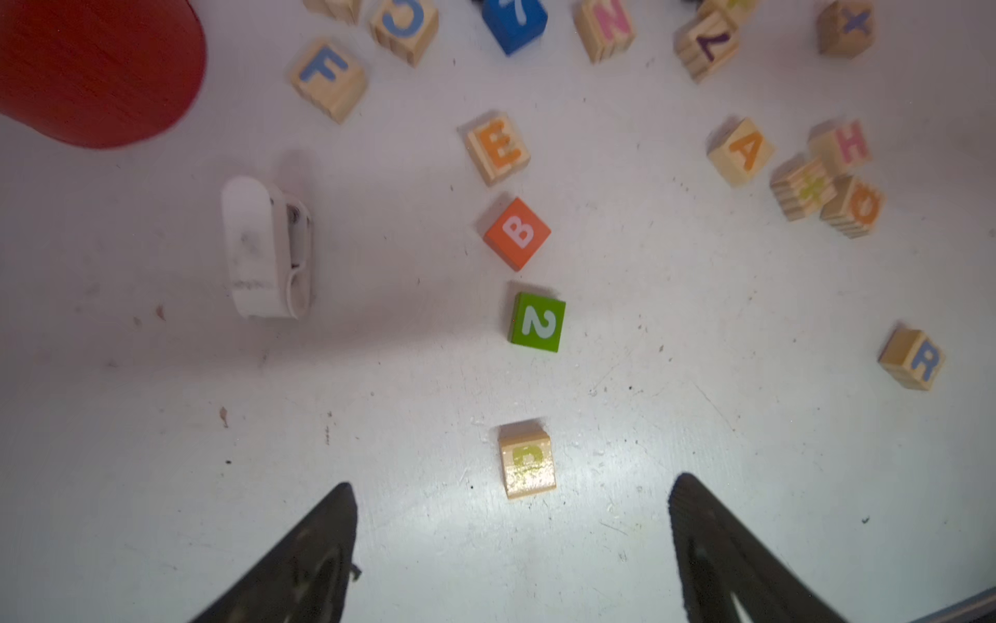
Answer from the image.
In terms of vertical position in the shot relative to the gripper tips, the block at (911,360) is further up.
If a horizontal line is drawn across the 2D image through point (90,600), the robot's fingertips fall above it.
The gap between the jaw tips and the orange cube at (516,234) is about 146 mm.
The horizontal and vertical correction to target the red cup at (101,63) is 176 mm left and 108 mm up.
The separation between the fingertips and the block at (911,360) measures 324 mm.
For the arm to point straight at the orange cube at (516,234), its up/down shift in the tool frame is 29 mm up.
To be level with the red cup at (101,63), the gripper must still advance 121 mm.
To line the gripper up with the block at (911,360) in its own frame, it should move 288 mm right and 53 mm down.
